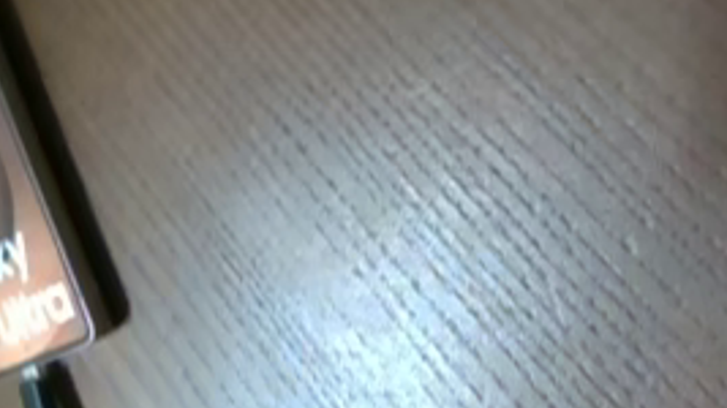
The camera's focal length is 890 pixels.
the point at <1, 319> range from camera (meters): 0.25
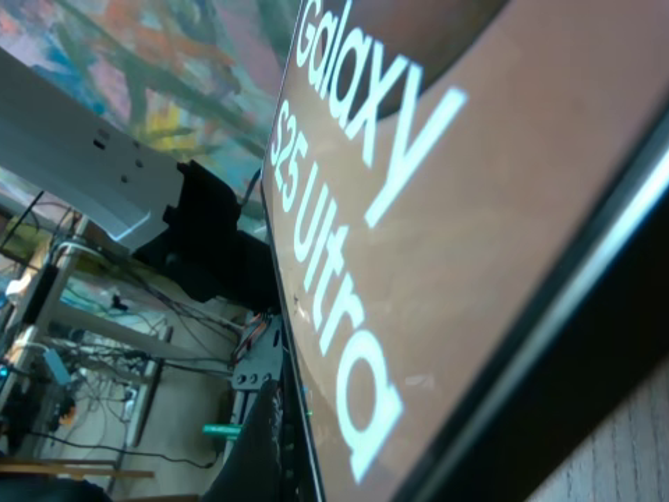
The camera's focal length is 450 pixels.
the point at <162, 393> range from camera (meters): 2.17
